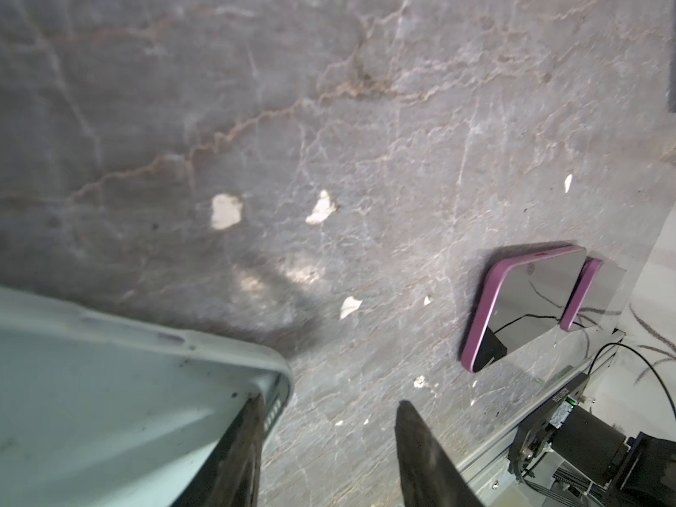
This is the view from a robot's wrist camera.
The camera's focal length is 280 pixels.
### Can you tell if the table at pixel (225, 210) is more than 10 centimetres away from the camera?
No.

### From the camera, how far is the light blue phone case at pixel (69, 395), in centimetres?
6.6 centimetres.

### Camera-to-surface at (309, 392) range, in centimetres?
11.5 centimetres.

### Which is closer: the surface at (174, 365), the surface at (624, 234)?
The surface at (174, 365).

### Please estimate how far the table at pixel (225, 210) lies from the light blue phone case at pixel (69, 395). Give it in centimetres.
5.5 centimetres.

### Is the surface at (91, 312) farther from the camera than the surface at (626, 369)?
No.

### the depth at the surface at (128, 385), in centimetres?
7.3 centimetres.

